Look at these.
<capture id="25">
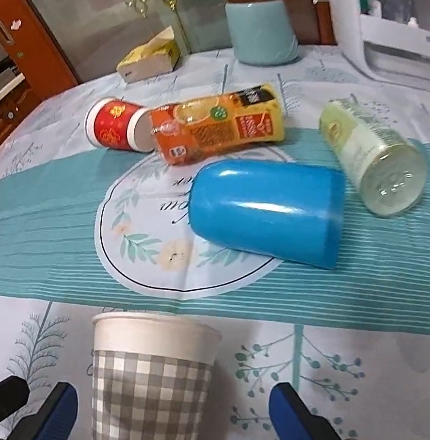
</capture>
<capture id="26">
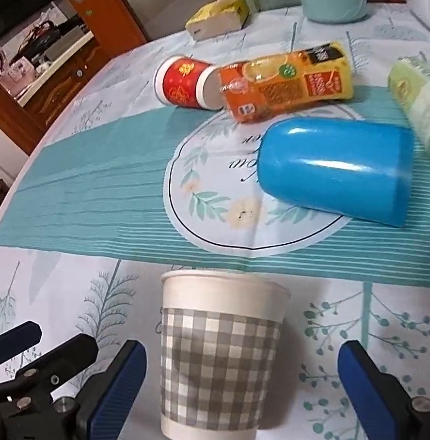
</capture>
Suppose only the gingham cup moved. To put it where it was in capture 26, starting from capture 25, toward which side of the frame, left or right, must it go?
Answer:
right
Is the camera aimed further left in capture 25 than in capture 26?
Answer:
no
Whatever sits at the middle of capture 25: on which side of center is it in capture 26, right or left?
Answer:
right
